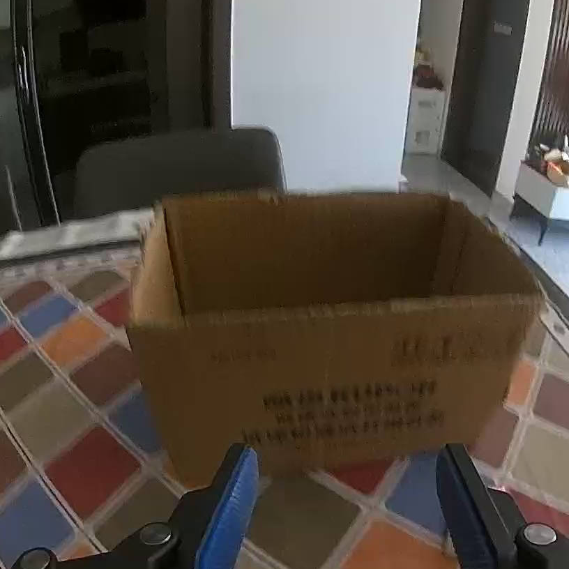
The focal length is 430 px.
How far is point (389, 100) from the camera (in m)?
1.278
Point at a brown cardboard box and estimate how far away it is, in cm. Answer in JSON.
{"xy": [322, 330], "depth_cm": 20.6}
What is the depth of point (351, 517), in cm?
27.7
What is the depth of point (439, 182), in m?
2.914
